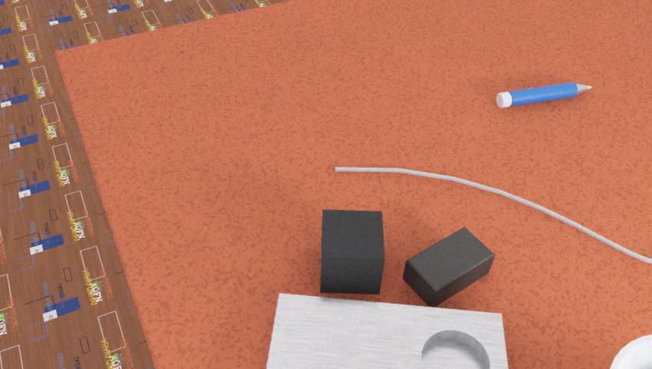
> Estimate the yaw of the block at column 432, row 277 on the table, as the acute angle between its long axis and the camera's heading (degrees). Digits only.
53
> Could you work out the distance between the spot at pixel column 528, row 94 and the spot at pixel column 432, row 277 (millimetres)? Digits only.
264
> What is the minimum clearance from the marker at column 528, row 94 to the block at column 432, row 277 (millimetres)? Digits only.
186
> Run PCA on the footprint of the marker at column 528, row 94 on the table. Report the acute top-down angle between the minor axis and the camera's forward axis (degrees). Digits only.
15
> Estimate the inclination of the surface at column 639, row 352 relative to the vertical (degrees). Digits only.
9
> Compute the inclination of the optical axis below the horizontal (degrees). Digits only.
45
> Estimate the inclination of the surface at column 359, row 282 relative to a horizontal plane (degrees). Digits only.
90
